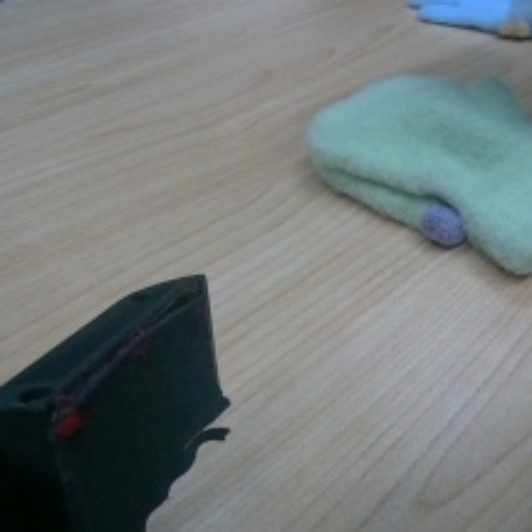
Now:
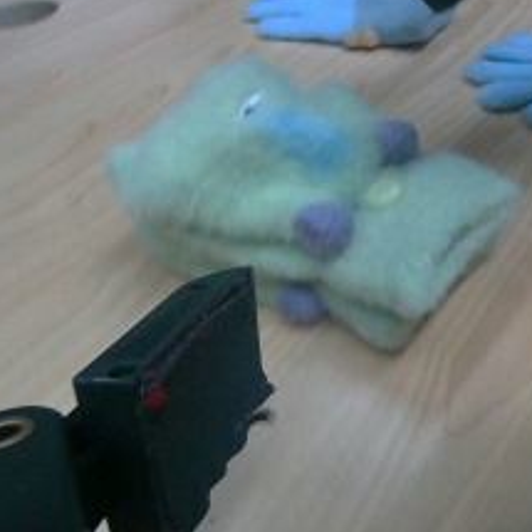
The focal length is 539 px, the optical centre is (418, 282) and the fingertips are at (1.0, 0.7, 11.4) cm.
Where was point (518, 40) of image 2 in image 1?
out of view
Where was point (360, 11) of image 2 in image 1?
[515, 6]
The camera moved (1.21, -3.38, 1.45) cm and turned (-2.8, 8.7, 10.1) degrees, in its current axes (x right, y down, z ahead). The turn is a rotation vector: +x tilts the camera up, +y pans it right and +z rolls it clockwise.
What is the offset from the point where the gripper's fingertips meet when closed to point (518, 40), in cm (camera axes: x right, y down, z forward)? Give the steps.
Match in image 1: out of view, so can't triangulate
Depth ~ 28.3 cm
Right of the camera = (x - centre x) * depth / focal length = (518 - 418) * 28.3 / 539 = 5.3 cm
Down from the camera = (y - centre y) * depth / focal length = (40 - 282) * 28.3 / 539 = -12.7 cm
Offset = (right, down, depth) - fingertips = (5.3, -12.7, 28.3) - (1.0, 0.7, 11.4) = (4.3, -13.4, 16.9) cm
If I closed now, would that point be between the fingertips? no
